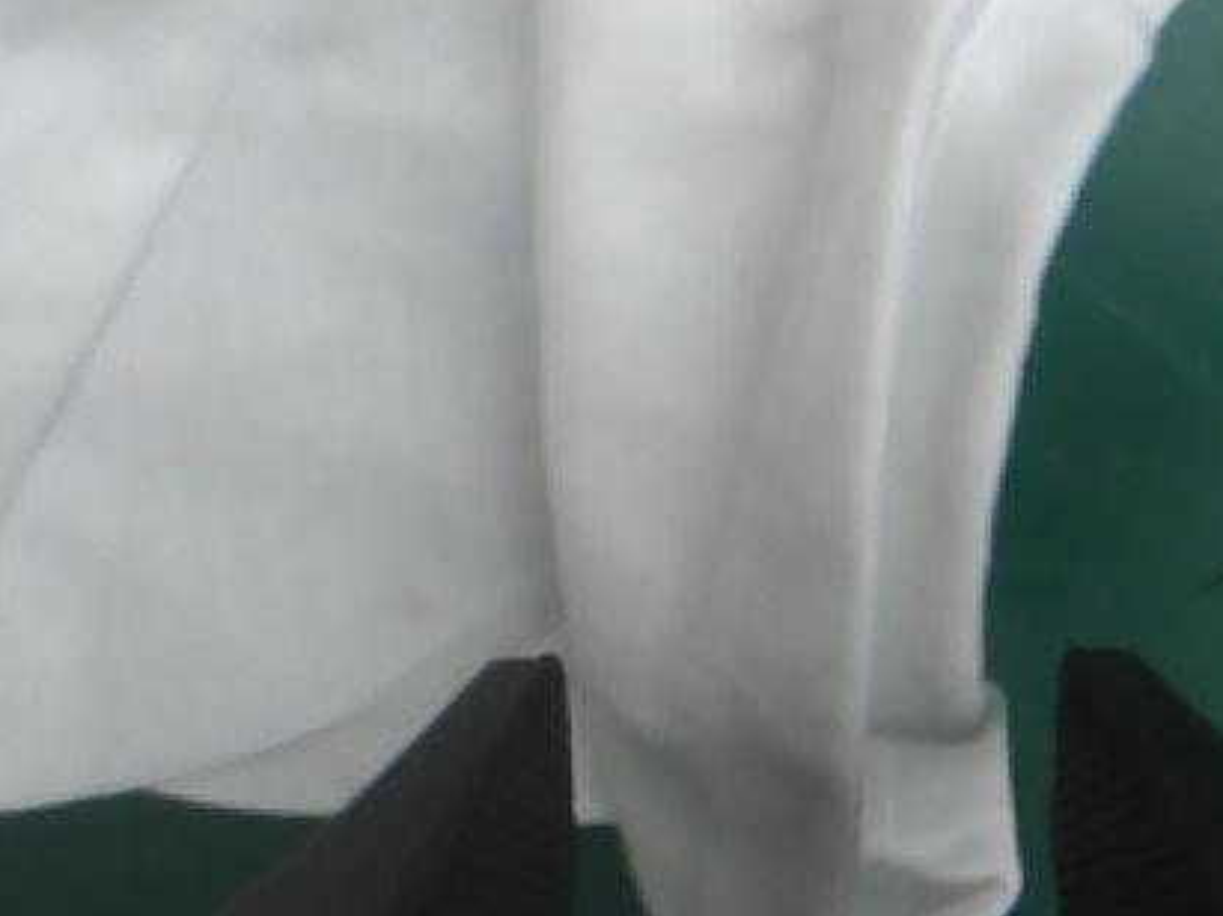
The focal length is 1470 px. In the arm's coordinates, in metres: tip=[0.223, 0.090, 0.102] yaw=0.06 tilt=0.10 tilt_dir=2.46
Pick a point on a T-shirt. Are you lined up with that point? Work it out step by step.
T-shirt: pixel (447, 197)
Going straight down, the gripper lands at: (810, 649)
Offset right in the picture ≈ -0.037 m
Offset up in the picture ≈ 0.041 m
Picture right, in the arm's axes = (cos(yaw), sin(yaw)) = (cos(0.06), sin(0.06)) = (0.998, 0.060)
Picture up, in the arm's axes = (-sin(yaw), cos(yaw)) = (-0.060, 0.998)
Move = offset right × picture right + offset up × picture up = -0.037 × (0.998, 0.060) + 0.041 × (-0.060, 0.998) = (-0.039, 0.039) m
Target = tip + move = (0.223, 0.090) + (-0.039, 0.039) = (0.184, 0.129) m
Length of the move = √((-0.039)² + 0.039²) = 0.055 m
Lined up (within 0.02 m)? 0.055 ≥ 0.02, so no
